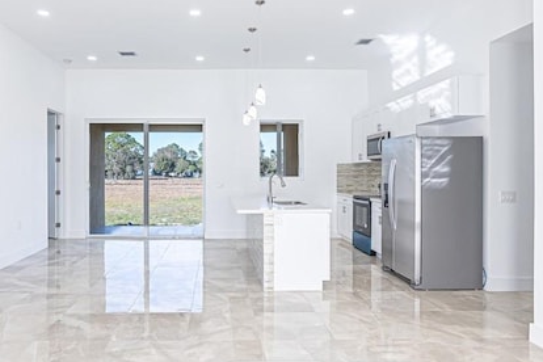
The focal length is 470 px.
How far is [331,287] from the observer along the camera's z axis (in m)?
5.09

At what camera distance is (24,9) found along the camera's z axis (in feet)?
16.6

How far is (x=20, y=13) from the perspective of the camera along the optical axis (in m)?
5.18

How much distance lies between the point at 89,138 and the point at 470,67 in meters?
6.26

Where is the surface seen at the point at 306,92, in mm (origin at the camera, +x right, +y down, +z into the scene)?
(618, -1635, 8765)

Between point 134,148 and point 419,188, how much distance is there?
5.38 m

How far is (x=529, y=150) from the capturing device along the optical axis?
5222mm

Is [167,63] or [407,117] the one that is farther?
[167,63]

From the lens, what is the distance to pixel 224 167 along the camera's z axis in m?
8.59

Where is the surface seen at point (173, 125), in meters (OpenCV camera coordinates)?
(-1.83, -1.04, 8.59)

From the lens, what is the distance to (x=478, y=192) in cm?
519

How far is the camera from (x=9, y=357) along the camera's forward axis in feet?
9.62

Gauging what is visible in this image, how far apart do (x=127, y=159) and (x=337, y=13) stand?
478 cm

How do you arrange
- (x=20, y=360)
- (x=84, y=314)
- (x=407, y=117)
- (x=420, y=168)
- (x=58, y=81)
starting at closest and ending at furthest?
(x=20, y=360) < (x=84, y=314) < (x=420, y=168) < (x=407, y=117) < (x=58, y=81)

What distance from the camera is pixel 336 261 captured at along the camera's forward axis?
663 cm

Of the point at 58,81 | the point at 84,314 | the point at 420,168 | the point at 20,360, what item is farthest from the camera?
the point at 58,81

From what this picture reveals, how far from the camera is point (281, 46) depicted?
6971 mm

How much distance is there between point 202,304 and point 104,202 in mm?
4936

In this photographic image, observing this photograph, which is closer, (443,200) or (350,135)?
(443,200)

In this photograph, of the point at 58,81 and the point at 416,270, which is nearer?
the point at 416,270

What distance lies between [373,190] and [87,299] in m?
4.92

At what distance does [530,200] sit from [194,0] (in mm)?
4140

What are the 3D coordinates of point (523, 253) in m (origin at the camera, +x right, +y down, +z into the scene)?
(2.61, 0.76, 5.25)
